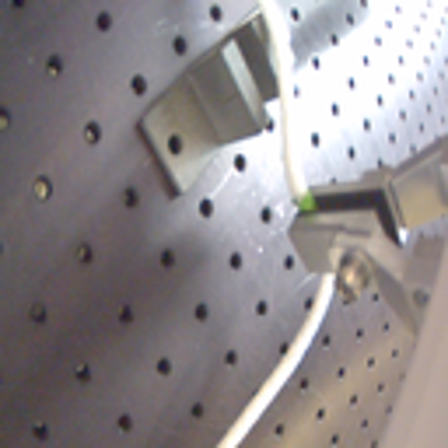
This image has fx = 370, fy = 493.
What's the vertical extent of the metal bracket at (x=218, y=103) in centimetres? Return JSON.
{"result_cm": 2.9}

